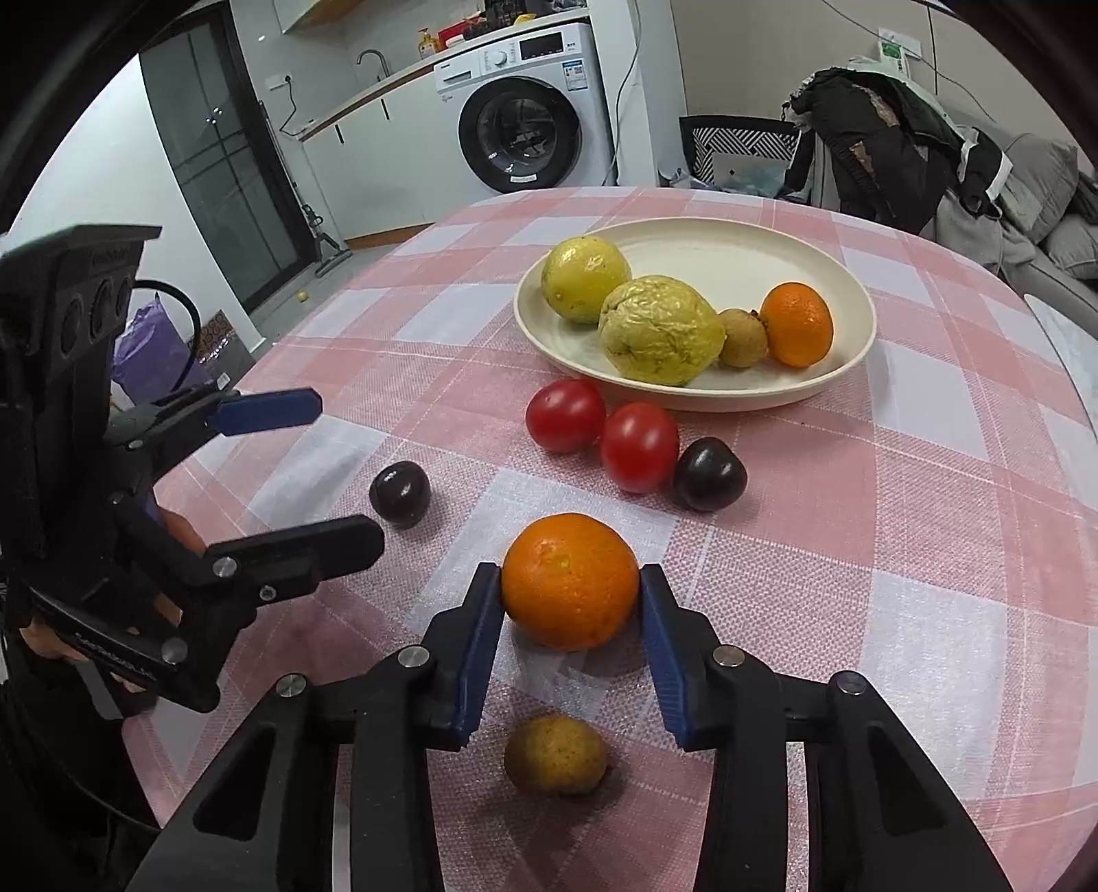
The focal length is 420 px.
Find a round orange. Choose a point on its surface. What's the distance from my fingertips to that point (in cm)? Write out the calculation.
Where the fingertips would meet: at (572, 590), depth: about 12.9 cm
Round orange: at (569, 580), depth: about 10.2 cm
Forward = object depth - fingertip depth = 10.2 - 12.9 = -2.7 cm
Right of the fingertips: about -0.1 cm
Down from the fingertips: about -1.0 cm
Straight-line distance = sqrt(forward^2 + right^2 + down^2) = sqrt((-2.7)^2 + (-0.1)^2 + (-1.0)^2) = 2.9 cm
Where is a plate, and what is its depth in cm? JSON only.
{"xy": [733, 261], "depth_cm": 23.7}
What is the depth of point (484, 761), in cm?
10.4
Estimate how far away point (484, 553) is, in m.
0.151
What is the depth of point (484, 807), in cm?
9.5
